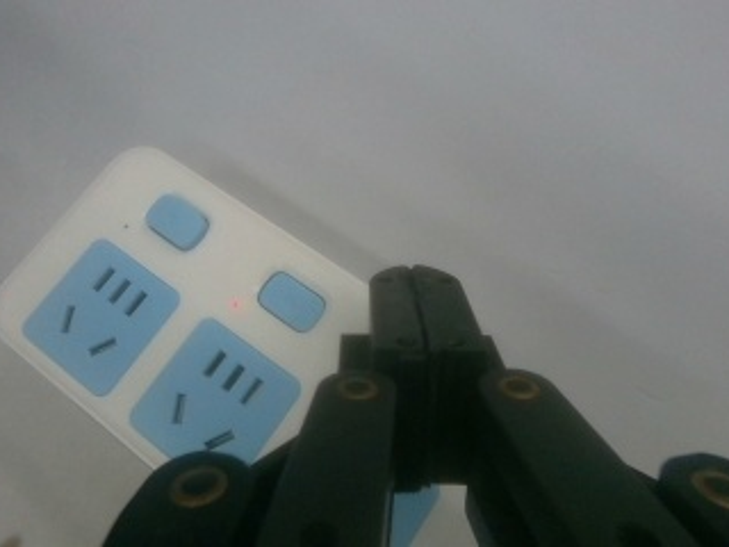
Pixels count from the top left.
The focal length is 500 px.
Prompt: How far from the camera would you say point (570, 44) is?
A) 18.7 centimetres B) 10.9 centimetres C) 32.4 centimetres
Response: A

Prompt: Nearer to camera: point (53, 69), or point (87, 370)?
A) point (53, 69) B) point (87, 370)
Response: B

Prompt: Distance of point (397, 377) from the lens?
A) 4.3 centimetres B) 8.0 centimetres
Response: B

Prompt: point (456, 340) or point (242, 208) nearer to camera
A) point (456, 340) B) point (242, 208)
Response: A

